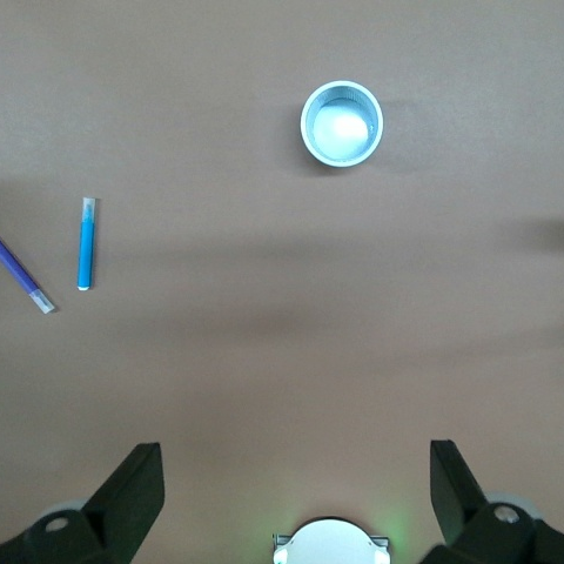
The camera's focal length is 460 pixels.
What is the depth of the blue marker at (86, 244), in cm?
65.2
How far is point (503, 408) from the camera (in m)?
0.67
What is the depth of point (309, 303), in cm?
64.4
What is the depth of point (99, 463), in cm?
72.2
